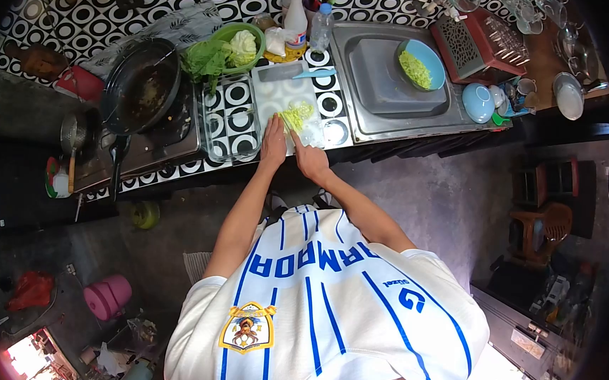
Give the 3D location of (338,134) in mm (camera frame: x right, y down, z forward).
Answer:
(113, -186, 705)

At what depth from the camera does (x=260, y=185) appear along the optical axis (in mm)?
517

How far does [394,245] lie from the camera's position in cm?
39.8

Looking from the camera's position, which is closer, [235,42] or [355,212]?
[355,212]

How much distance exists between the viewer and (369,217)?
0.46 metres

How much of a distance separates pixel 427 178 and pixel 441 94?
3.563 ft

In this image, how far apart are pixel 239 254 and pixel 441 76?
0.84 metres

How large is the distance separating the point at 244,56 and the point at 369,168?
123.1 centimetres

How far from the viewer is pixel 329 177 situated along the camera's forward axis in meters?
0.56

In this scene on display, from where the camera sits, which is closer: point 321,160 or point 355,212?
point 355,212

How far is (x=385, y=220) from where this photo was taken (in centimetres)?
44.5

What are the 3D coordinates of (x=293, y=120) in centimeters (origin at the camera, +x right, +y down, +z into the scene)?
(-3.5, -22.3, 67.9)

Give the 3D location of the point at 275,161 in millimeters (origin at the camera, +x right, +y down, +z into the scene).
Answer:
(-79, -76, 582)

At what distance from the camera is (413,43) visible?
676 mm

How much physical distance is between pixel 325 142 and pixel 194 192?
3.651ft

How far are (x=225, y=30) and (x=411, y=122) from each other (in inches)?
29.56

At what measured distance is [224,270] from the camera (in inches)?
12.86

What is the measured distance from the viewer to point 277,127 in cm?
63.8

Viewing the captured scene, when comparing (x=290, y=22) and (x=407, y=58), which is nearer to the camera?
(x=290, y=22)

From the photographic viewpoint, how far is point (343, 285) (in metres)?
0.28

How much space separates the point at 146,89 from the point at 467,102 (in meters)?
1.25
